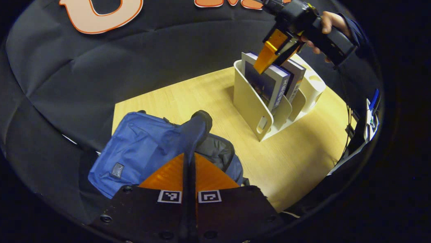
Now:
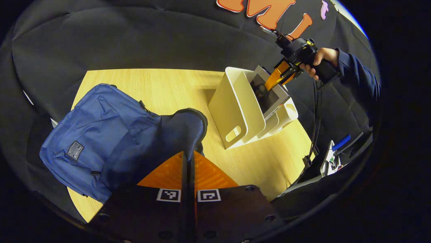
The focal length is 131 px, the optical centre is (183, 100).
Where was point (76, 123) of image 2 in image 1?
[116, 148]
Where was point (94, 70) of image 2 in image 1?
[121, 101]
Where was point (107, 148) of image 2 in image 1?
[143, 163]
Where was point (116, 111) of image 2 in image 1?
[145, 131]
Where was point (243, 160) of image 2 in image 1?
[282, 149]
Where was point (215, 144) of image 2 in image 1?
[248, 138]
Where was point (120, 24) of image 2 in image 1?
[124, 55]
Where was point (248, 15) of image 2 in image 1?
[232, 4]
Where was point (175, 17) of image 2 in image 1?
[168, 32]
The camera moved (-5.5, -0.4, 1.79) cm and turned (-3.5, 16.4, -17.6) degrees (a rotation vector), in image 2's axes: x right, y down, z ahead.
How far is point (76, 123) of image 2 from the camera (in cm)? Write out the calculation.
In image 1: (116, 148)
Lens distortion: too large to triangulate
Depth ≈ 25.0 cm
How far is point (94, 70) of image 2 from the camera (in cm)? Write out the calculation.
In image 1: (121, 101)
Lens distortion: too large to triangulate
Depth ≈ 52.8 cm
